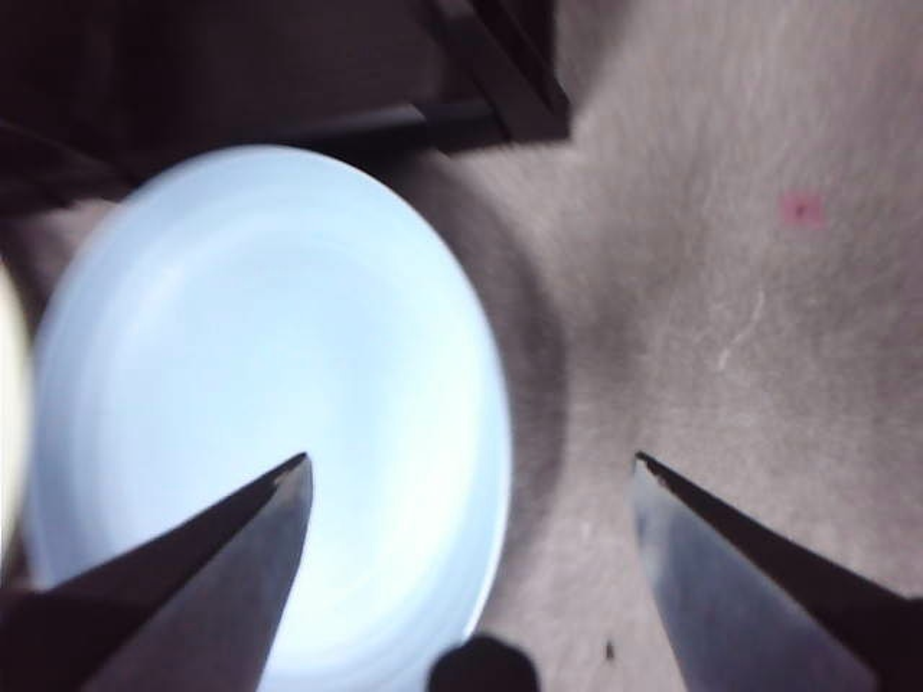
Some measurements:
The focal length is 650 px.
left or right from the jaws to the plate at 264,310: left
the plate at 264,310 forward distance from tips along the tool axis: 0.123 meters
